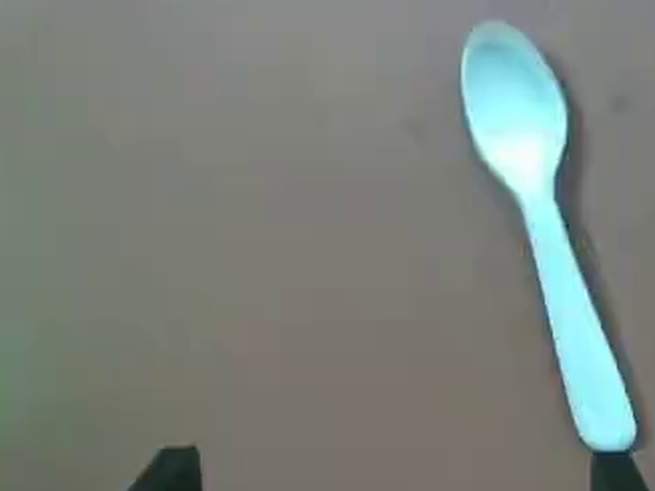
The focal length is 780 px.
**what is distance of the spoon to the camera
A) 9 cm
B) 13 cm
C) 26 cm
D) 18 cm**
C

**Quick one: is the spoon leftward of the tool tip?
A) Yes
B) No**
B

**up or down in the cam view to aim at the spoon
A) up
B) down**
A

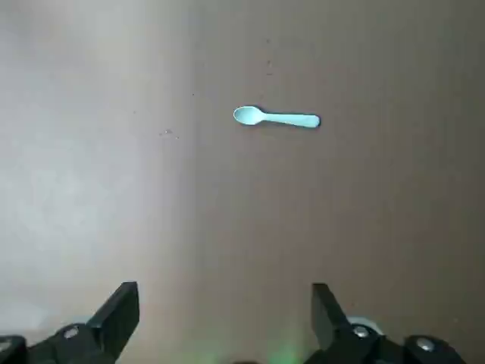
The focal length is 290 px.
**what is distance of the spoon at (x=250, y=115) to the camera
A) 54 cm
B) 84 cm
C) 132 cm
D) 34 cm**
A

**Quick one: is the spoon leftward of the tool tip?
A) No
B) Yes**
A

**up or down in the cam view to aim at the spoon
A) up
B) down**
A

